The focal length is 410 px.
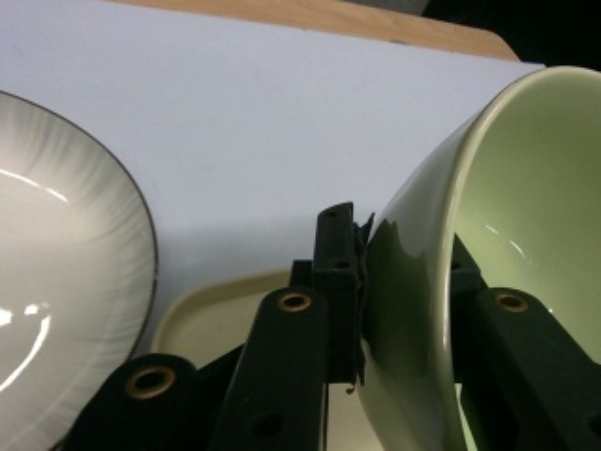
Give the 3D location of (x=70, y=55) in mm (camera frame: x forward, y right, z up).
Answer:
(267, -142, 106)

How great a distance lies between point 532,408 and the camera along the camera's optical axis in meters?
0.049

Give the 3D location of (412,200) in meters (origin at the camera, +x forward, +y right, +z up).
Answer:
(0.089, 0.025, 0.006)

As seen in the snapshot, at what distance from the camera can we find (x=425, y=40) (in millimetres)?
506

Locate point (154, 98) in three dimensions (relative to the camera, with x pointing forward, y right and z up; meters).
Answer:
(0.271, -0.093, 0.082)

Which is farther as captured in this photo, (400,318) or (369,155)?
(369,155)

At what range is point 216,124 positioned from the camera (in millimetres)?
277

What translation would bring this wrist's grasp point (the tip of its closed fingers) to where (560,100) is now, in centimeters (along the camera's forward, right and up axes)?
(0.6, 5.9, 4.6)

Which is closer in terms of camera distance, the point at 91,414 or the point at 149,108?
the point at 91,414

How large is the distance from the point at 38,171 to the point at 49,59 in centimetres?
9.5

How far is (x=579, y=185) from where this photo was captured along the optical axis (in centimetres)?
15.3

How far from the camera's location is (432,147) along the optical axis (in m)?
0.351

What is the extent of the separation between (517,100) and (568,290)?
0.099m

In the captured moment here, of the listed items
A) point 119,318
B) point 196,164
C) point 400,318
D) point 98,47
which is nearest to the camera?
point 400,318

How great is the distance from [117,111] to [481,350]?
0.830 ft

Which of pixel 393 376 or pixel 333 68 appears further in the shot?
pixel 333 68

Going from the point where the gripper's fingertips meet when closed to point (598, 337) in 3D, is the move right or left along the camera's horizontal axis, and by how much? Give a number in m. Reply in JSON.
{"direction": "right", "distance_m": 0.102}

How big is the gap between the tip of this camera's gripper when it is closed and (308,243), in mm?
139

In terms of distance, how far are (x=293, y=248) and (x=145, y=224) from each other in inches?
3.40

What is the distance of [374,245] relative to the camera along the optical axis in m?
0.103

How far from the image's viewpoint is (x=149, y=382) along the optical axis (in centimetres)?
6.4

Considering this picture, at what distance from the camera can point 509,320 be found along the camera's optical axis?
64 mm

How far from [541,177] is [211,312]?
161mm

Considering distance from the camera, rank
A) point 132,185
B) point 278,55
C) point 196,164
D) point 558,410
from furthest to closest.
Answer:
point 278,55 → point 196,164 → point 132,185 → point 558,410

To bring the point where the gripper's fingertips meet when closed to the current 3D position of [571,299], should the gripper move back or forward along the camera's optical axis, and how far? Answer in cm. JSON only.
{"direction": "forward", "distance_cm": 5.0}

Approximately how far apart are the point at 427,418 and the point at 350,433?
0.146m

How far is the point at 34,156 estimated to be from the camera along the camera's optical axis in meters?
0.207
